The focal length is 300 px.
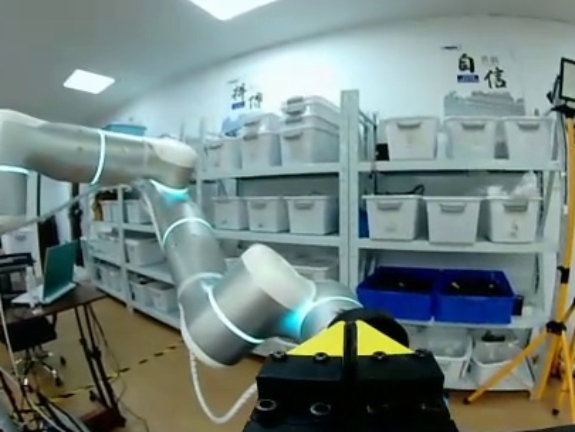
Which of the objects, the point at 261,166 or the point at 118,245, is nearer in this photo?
the point at 261,166

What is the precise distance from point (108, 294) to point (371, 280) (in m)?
3.57

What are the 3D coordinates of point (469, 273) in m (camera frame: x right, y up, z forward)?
(1.166, -0.385, 1.666)

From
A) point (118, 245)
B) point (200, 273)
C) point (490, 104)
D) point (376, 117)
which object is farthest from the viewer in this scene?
point (118, 245)

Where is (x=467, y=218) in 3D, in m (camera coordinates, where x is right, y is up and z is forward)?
(0.836, -0.010, 1.221)

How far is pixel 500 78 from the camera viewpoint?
5.049ft

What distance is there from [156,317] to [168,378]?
1.02 m

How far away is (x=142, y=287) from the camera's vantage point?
2.78m

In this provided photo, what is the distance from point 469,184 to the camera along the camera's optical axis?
5.231ft

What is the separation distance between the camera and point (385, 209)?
145.2 cm

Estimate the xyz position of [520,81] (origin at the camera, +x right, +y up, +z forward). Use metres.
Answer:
(1.562, 0.968, 1.462)

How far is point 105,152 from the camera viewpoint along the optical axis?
0.47m

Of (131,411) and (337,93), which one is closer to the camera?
(131,411)

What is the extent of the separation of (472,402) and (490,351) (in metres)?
0.33

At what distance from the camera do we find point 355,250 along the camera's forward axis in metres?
1.60

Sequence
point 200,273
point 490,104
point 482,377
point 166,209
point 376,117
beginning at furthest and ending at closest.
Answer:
point 376,117
point 490,104
point 482,377
point 166,209
point 200,273

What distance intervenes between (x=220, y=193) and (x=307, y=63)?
4.388 feet

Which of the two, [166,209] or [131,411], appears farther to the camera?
[131,411]

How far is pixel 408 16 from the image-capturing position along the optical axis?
72.05 inches

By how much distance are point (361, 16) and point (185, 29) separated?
1509mm

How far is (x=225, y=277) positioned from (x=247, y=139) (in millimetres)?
1705

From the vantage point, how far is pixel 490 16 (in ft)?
4.96

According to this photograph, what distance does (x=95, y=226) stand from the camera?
3420 mm
